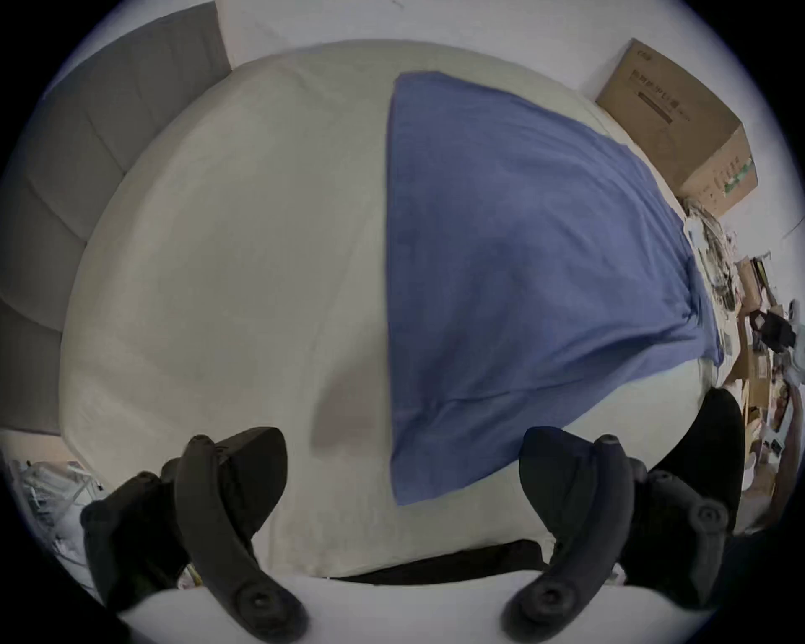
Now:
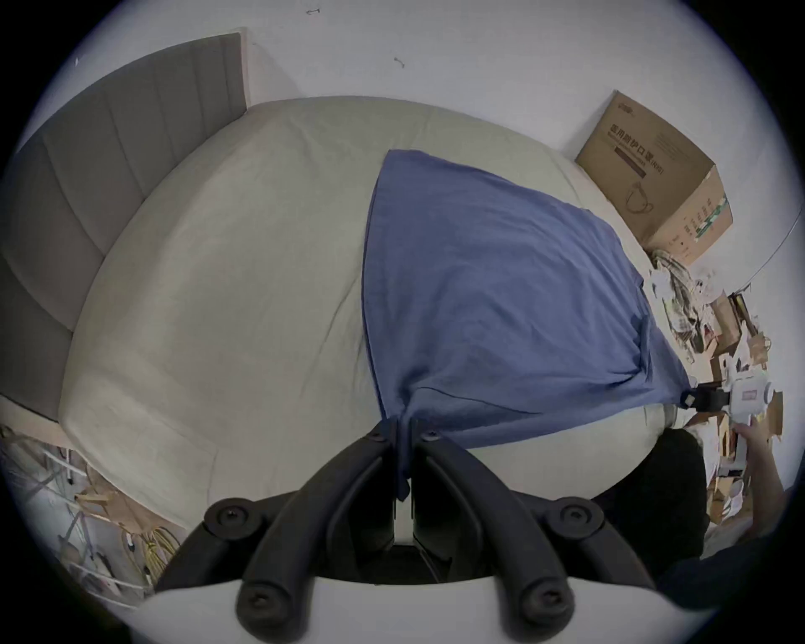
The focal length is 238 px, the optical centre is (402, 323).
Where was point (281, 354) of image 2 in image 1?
[283, 298]
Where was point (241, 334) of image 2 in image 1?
[230, 281]
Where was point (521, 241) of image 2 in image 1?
[567, 163]
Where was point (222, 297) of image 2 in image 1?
[208, 241]
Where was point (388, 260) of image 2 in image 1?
[420, 170]
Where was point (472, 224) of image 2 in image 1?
[512, 140]
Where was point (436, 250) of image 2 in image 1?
[477, 162]
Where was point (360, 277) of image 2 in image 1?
[386, 191]
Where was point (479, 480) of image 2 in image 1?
on the gripper
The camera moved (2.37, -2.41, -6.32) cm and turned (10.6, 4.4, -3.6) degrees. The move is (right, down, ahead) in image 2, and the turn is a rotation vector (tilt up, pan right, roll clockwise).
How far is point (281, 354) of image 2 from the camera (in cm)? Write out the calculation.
In image 1: (283, 298)
Lens distortion: too large to triangulate
Depth: about 19.9 cm
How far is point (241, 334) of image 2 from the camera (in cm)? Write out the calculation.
In image 1: (230, 281)
Lens distortion: too large to triangulate
Depth: about 19.9 cm
